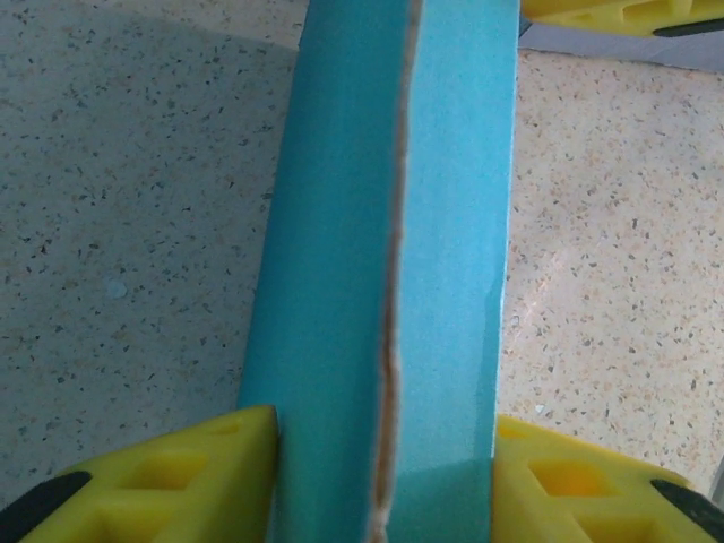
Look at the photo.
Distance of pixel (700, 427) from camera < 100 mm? No
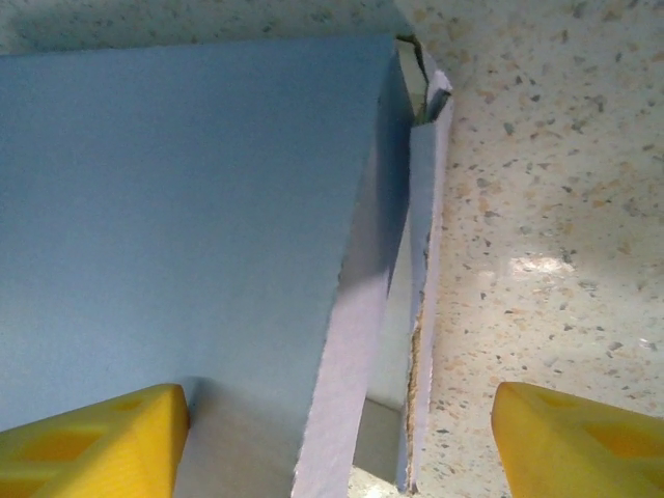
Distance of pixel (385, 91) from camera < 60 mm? No
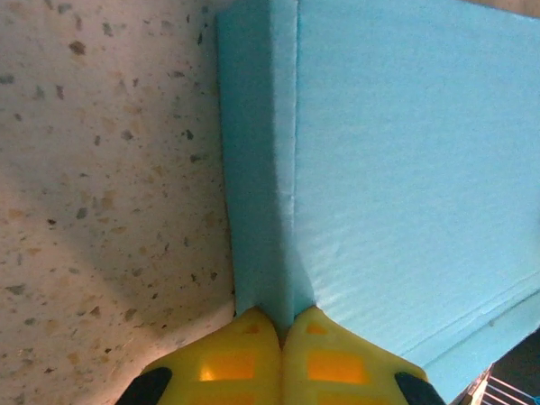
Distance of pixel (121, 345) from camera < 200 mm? Yes
